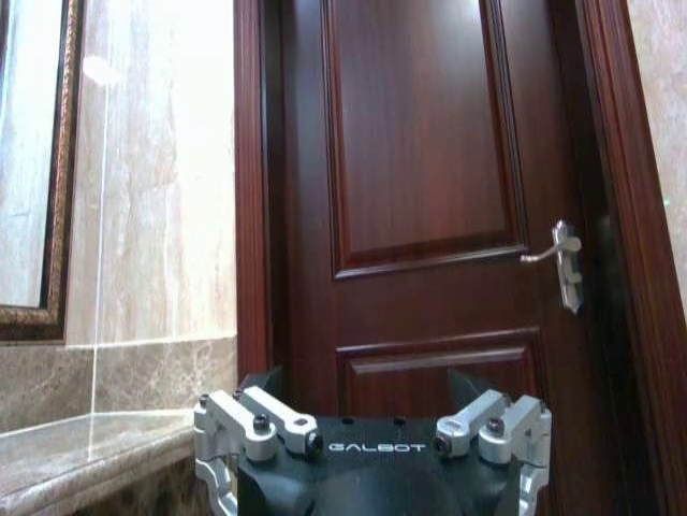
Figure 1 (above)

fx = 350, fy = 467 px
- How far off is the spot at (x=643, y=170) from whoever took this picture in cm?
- 65.1 centimeters
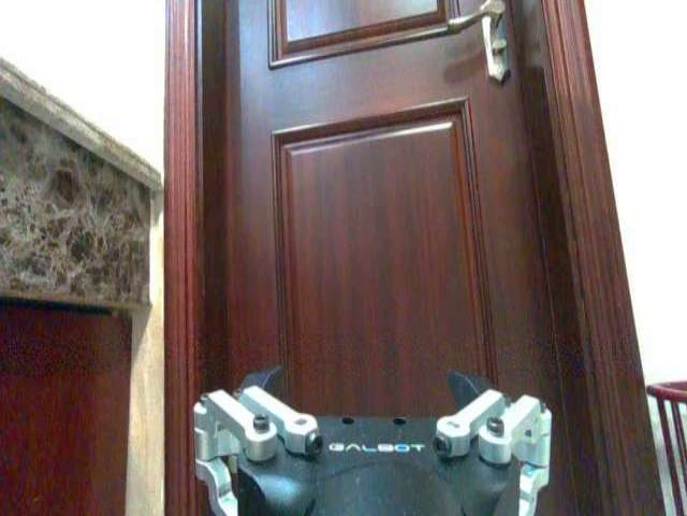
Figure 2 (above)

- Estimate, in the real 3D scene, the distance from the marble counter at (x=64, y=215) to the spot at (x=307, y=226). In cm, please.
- 44.4 centimeters
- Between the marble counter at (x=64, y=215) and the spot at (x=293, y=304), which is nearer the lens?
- the marble counter at (x=64, y=215)
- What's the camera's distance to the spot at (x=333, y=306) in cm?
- 79.2 centimeters
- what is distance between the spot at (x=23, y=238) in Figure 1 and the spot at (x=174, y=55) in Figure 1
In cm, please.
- 58.5 centimeters
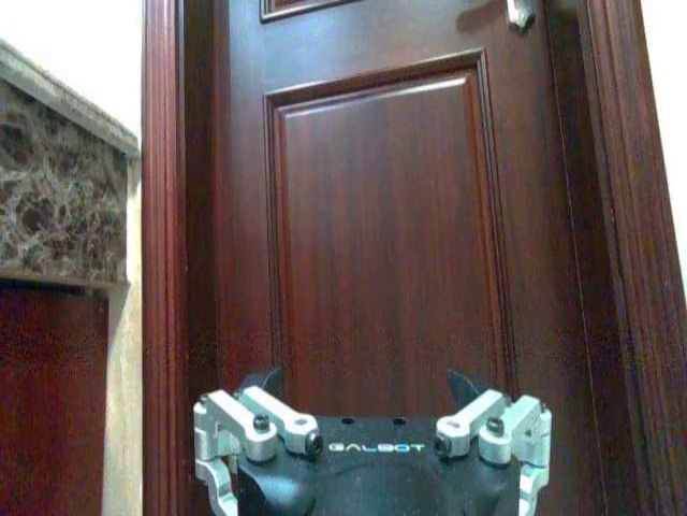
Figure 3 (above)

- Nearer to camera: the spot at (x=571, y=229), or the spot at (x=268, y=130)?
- the spot at (x=571, y=229)
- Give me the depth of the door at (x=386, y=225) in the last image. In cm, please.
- 70.2 centimeters
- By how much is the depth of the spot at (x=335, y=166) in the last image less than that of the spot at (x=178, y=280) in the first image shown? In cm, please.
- 14.4 centimeters
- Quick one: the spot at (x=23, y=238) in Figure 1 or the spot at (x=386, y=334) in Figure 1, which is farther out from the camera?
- the spot at (x=23, y=238) in Figure 1
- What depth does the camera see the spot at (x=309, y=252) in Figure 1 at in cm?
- 91.6 centimeters
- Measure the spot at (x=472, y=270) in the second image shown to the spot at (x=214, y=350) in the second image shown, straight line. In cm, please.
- 57.5 centimeters
